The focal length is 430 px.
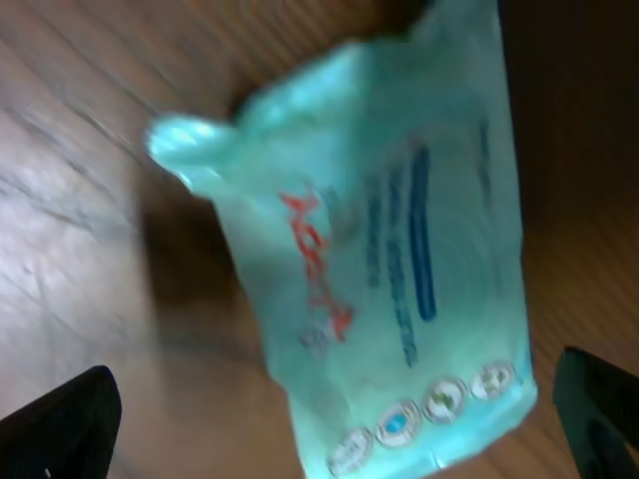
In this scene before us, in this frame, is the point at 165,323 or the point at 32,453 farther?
the point at 165,323

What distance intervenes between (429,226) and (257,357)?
0.064 meters

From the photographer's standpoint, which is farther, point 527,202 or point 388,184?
point 527,202

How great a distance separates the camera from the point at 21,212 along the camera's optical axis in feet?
0.343

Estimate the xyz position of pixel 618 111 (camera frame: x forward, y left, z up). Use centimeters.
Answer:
(13.0, -9.2, 4.0)

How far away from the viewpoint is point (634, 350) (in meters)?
0.163

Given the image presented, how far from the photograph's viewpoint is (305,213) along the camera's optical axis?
0.098m

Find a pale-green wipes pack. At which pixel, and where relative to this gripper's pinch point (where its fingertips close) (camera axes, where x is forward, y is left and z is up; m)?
(389, 228), offset (0.007, -0.016, 0.037)

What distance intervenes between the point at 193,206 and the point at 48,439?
2.33 inches

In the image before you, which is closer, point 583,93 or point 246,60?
point 246,60

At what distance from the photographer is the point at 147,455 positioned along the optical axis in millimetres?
132

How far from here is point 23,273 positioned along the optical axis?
0.357 feet

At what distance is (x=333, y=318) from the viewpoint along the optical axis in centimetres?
10.6

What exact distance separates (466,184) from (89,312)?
103mm

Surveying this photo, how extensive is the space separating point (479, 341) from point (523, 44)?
3.27 inches

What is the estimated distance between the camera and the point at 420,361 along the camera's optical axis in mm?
116

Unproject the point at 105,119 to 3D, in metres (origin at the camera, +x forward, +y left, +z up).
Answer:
(0.102, 0.051, 0.029)

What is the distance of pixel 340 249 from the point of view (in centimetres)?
10.2
